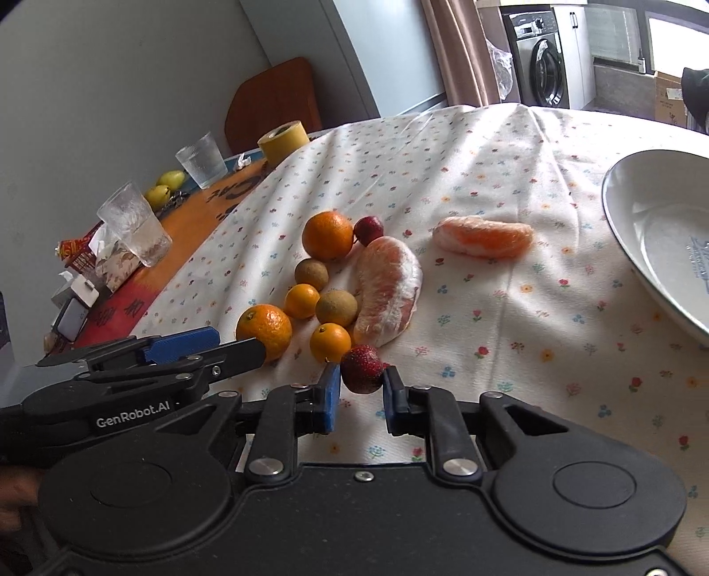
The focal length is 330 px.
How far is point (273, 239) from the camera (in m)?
0.327
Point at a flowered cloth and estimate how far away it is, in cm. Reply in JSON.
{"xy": [559, 328], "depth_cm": 16.2}
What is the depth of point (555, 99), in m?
1.415
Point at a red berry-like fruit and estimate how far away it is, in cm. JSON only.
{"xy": [360, 364], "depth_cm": 13.6}
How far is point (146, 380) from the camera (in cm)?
11.6
